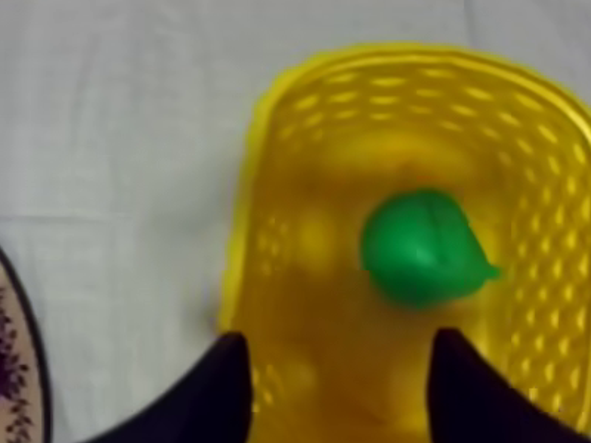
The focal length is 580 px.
Prompt: closest to cam between the surface at [290, 42] and the surface at [401, 214]? Reply in plain English.
Response: Closer: the surface at [401, 214]

Prompt: is the surface at [421, 313] closer than 50 centimeters to the camera
Response: yes

Prompt: Give me the range from the camera to the surface at [356, 377]. Reply in plain English.
Response: 33.5 centimeters from the camera.

